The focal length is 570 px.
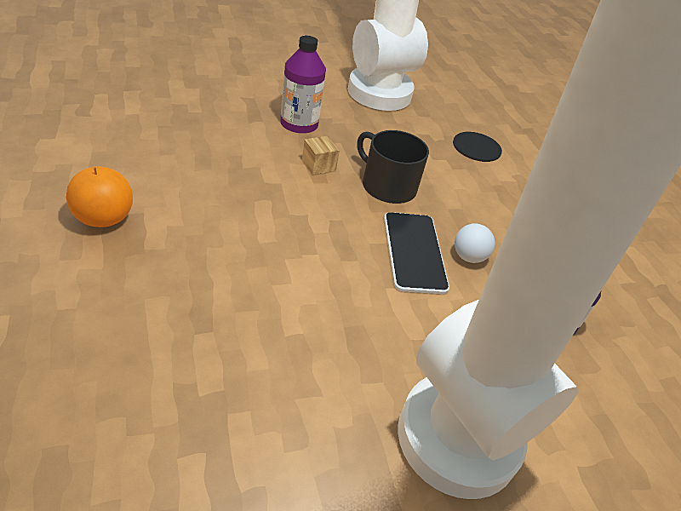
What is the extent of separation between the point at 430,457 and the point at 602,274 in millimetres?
277

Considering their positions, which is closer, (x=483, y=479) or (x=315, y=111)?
(x=483, y=479)

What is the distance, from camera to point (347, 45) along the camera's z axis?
130.6cm

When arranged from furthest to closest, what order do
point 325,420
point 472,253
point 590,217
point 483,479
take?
point 472,253 > point 325,420 > point 483,479 > point 590,217

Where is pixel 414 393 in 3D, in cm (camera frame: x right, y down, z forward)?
(8.0, 14.9, 62.2)

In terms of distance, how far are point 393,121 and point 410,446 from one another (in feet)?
2.24

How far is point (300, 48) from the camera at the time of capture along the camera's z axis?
93.6 cm

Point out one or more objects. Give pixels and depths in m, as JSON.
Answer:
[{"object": "block", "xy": [320, 155], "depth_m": 0.912}, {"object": "phone", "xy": [415, 254], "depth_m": 0.823}, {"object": "coaster", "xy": [477, 146], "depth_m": 1.066}, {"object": "ball", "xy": [474, 243], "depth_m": 0.800}]

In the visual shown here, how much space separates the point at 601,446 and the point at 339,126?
676mm

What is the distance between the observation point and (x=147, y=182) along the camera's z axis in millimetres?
861

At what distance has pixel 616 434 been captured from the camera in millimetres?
664

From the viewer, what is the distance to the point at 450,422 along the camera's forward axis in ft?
1.84

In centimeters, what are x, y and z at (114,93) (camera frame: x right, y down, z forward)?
(-40.2, -28.9, 102.2)

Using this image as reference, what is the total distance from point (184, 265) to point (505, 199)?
537 mm

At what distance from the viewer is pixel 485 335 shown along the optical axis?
18.41 inches

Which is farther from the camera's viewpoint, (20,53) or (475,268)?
(20,53)

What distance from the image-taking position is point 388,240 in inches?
32.95

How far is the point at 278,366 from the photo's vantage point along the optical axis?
0.66m
